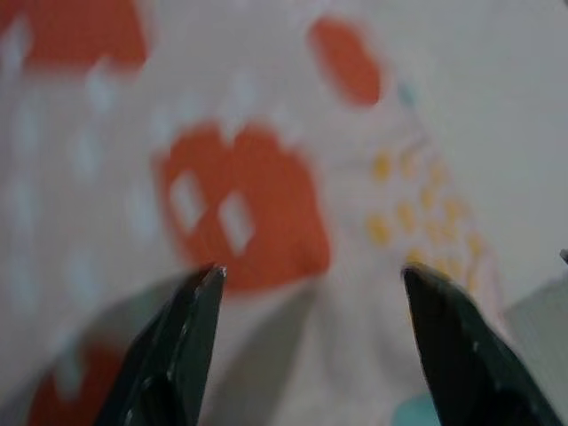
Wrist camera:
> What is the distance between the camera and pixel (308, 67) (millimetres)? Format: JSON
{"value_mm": 171}
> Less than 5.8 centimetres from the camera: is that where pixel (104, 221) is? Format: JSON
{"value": false}
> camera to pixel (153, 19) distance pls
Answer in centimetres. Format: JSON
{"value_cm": 14.0}
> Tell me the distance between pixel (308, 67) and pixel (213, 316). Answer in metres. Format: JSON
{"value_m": 0.126}
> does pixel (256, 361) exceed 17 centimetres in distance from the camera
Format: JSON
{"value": false}
